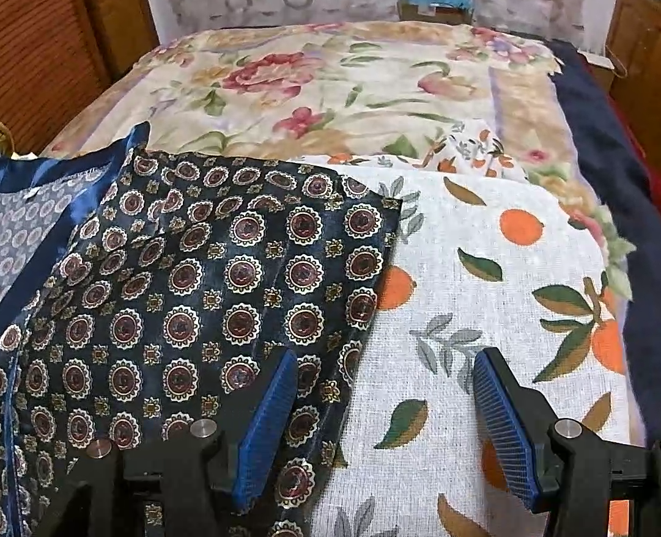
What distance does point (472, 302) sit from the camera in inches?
4.95

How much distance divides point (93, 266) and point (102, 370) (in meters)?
0.05

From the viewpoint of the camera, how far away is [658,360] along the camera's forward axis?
0.936 feet

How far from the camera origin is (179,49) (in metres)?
0.97

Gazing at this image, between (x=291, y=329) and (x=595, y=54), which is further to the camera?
(x=595, y=54)

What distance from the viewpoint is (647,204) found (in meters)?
0.42

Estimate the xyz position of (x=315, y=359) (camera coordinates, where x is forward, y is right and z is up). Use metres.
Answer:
(0.119, -0.005, -0.029)

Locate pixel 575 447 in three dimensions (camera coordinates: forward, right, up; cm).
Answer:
(5.8, 4.7, -3.7)

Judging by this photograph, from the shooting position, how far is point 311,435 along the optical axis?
10.5 cm

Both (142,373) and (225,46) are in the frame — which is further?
(225,46)

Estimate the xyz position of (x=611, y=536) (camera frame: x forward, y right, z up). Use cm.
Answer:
(7.5, 8.8, -9.2)

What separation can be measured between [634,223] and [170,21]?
7.264ft

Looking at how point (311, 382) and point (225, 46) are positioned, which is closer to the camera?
point (311, 382)

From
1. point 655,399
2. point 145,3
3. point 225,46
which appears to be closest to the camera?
point 655,399

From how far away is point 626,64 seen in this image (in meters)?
1.11

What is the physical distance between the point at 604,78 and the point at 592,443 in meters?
1.93

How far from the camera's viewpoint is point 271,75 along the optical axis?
74.3 centimetres

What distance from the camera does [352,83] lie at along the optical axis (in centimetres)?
67.6

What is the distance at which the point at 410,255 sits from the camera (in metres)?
0.14

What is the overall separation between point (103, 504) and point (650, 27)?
1824 mm

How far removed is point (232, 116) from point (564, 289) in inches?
25.48

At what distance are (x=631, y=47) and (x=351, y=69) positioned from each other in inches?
54.23

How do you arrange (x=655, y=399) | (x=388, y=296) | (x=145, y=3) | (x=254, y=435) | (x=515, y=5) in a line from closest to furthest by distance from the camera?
1. (x=254, y=435)
2. (x=388, y=296)
3. (x=655, y=399)
4. (x=515, y=5)
5. (x=145, y=3)
